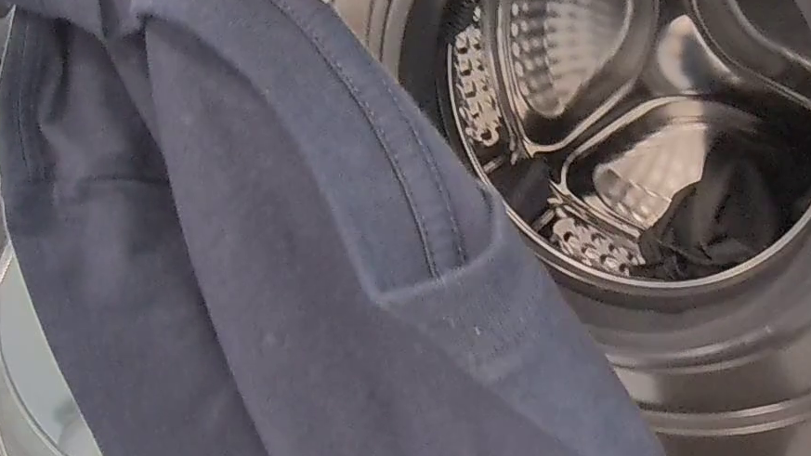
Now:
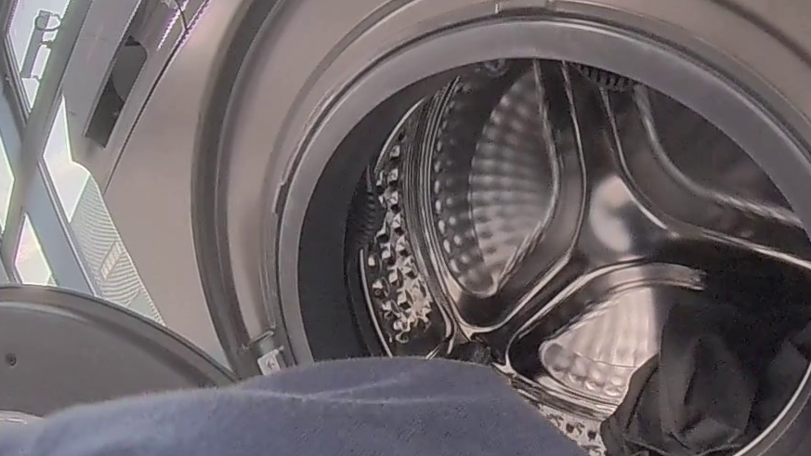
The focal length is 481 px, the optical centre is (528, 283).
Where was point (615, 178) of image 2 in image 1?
[686, 20]
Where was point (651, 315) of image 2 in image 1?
[701, 147]
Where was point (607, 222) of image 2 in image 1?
[672, 59]
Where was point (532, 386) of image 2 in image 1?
[578, 205]
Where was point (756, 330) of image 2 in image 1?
[793, 175]
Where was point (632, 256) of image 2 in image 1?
[691, 92]
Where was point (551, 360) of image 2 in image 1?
[604, 186]
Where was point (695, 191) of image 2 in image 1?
[761, 42]
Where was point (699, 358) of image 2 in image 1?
[734, 181]
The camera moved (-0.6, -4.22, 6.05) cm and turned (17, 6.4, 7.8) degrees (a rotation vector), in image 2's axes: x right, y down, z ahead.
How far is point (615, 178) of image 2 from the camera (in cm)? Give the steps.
Same point in image 1: (686, 20)
Lens distortion: too large to triangulate
Estimated depth ≈ 46.1 cm
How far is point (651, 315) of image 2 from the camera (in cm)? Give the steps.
Same point in image 1: (701, 147)
Lens distortion: too large to triangulate
Estimated depth ≈ 49.6 cm
